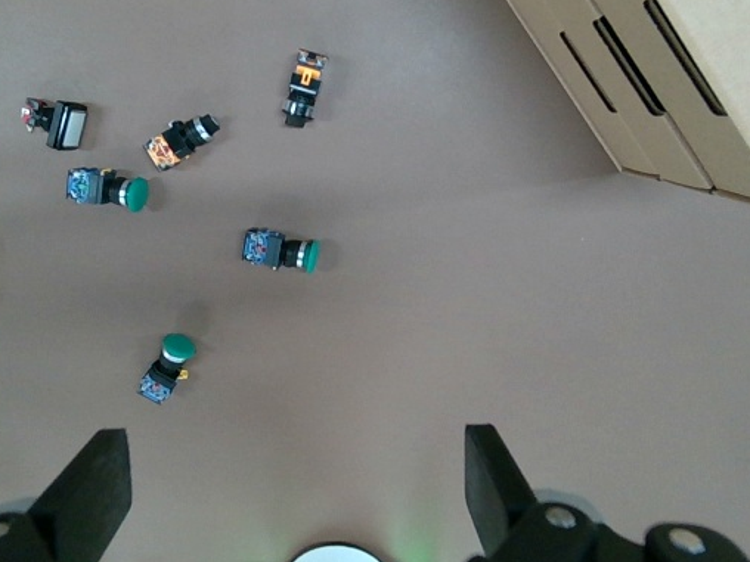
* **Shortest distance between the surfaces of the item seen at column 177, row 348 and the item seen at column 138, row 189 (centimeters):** 14.6 centimetres
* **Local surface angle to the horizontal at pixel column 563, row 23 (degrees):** 89°
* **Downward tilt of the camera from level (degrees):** 72°
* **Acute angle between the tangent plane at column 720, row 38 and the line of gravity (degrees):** 89°
